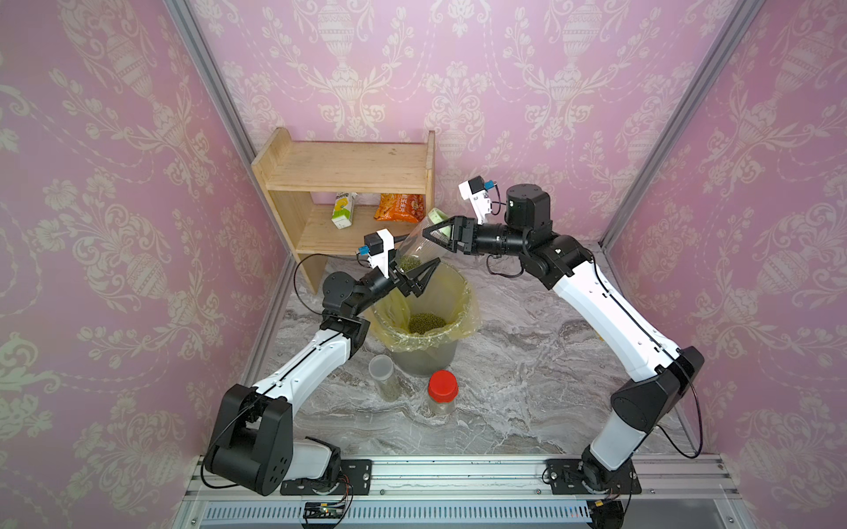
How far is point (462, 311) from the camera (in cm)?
72.6
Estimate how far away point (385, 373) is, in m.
0.735
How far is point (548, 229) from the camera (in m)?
0.548
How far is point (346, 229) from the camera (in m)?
0.961
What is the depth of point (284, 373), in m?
0.487
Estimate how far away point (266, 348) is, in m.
0.989
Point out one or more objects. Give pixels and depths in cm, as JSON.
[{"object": "green mung beans pile", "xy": [418, 323], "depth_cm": 97.2}, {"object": "orange snack bag", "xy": [390, 207], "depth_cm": 97.2}, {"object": "white lid glass jar", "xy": [381, 367], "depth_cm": 74.2}, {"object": "green white juice carton", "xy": [344, 203], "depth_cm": 97.1}, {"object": "red lid glass jar", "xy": [443, 386], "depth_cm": 76.1}]
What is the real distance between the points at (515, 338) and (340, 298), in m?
0.603
